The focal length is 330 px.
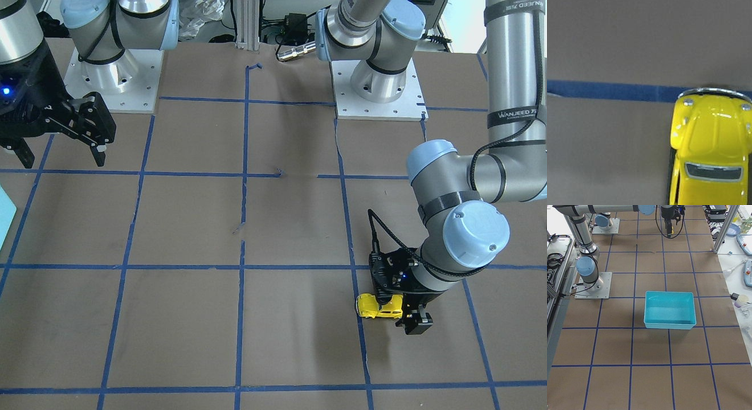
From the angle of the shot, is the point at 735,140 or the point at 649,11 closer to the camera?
the point at 735,140

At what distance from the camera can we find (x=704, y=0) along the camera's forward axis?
7.53 inches

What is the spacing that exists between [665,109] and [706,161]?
0.150 ft

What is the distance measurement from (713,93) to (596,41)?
7.6 cm

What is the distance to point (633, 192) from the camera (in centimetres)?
20.5

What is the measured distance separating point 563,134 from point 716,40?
10.9 centimetres

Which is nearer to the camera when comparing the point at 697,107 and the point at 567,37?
the point at 697,107

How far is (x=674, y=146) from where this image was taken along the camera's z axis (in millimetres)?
179

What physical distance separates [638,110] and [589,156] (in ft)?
0.138

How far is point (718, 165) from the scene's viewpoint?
16.7cm

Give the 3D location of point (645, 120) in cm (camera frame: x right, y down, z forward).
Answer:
(-0.2, 1.1, 20.1)

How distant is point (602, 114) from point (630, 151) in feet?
0.092

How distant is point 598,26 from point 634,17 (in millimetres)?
21

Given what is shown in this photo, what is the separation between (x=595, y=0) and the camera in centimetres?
19.7

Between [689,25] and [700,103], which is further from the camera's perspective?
[689,25]

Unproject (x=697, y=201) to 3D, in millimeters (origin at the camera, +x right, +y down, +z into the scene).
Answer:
(25, 51, 166)

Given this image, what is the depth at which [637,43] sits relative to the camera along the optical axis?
19.7 cm

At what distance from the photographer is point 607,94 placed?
201 millimetres

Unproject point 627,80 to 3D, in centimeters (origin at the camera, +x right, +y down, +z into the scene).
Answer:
(-1.3, -1.3, 19.9)

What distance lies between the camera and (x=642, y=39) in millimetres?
196

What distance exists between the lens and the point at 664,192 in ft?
0.668
